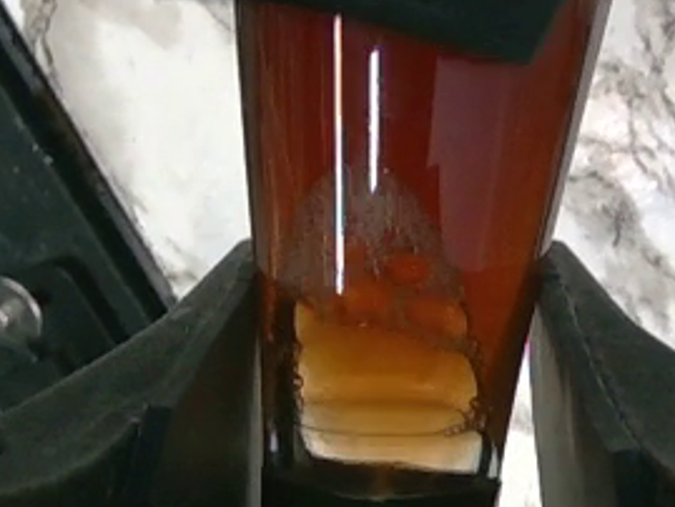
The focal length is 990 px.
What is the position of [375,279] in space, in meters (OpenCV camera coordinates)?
(0.005, 0.003, 0.116)

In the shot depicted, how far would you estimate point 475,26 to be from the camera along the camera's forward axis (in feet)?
0.32

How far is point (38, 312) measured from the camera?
382 mm

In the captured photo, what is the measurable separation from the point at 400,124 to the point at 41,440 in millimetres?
50

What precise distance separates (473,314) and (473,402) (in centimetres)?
1.2

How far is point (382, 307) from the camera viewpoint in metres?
0.12

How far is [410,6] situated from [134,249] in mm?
278

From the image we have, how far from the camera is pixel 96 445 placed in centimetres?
8.1

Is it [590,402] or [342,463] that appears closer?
[590,402]

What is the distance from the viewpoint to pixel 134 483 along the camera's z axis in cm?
8.5

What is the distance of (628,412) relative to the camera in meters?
0.08

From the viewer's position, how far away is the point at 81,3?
317mm

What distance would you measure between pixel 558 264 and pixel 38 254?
0.925 ft

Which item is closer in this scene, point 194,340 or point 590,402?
point 590,402

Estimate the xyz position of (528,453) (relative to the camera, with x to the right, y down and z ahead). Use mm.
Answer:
(64, 66, 334)

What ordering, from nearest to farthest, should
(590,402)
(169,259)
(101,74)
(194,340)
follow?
1. (590,402)
2. (194,340)
3. (101,74)
4. (169,259)

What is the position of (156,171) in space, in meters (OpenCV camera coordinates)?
(-0.060, -0.028, 0.337)

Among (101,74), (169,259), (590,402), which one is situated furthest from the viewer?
(169,259)

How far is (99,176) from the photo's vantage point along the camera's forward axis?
35.0cm

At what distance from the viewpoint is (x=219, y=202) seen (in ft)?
1.09

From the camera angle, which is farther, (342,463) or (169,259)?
(169,259)

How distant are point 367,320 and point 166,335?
0.02 m

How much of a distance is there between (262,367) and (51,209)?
251 mm
